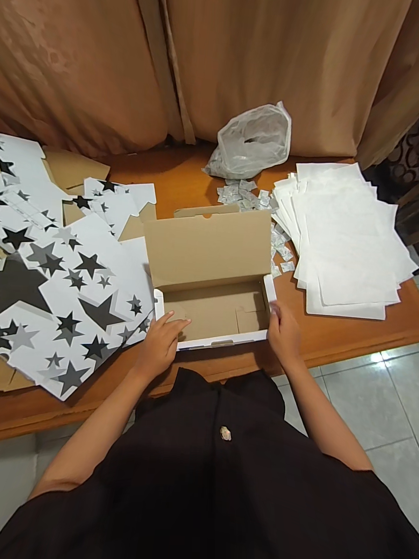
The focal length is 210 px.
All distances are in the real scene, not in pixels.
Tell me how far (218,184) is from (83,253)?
1.497 feet

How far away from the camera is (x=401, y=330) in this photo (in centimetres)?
56.8

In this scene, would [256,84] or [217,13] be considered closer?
[217,13]

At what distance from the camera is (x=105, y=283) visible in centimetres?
50.1

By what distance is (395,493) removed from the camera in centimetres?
102.1

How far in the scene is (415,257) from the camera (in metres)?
1.301

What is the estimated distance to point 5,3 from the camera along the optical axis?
0.344 m

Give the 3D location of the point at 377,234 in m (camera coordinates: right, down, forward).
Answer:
(0.494, -0.131, 0.624)

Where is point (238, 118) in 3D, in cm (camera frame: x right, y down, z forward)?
(6.3, -35.4, 46.5)

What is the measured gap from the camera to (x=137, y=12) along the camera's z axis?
388mm

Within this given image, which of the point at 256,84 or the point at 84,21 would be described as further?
the point at 256,84

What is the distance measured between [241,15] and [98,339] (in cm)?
72.7

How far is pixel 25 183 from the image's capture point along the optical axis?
49.8cm

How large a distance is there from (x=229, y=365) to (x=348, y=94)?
2.602 ft

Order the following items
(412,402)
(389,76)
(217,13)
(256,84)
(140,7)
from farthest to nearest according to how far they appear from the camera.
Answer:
(412,402) > (389,76) > (256,84) > (217,13) > (140,7)

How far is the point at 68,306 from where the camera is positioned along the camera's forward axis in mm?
445

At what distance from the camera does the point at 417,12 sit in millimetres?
503

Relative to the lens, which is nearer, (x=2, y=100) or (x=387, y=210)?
(x=2, y=100)

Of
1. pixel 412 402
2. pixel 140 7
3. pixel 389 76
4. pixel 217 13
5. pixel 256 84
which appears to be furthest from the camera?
pixel 412 402

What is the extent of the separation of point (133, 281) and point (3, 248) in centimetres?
25.5

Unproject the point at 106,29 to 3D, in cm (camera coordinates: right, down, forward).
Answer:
(-20.0, -48.7, 41.3)

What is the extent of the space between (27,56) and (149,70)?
234 mm

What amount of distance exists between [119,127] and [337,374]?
60.95 inches
